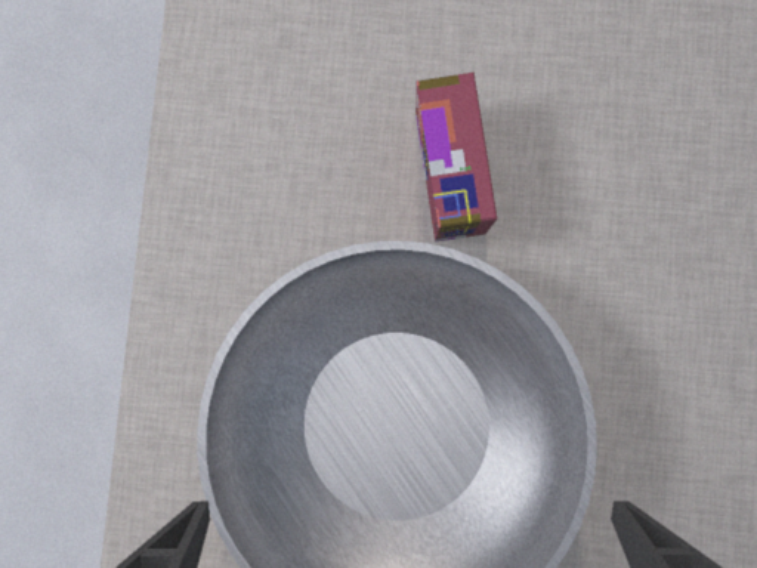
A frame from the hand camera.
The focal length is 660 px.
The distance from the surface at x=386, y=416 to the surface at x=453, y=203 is 9 centimeters.
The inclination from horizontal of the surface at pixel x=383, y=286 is 38°.
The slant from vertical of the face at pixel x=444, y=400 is 90°.
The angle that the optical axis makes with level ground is 85°.
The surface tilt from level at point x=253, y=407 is 39°.
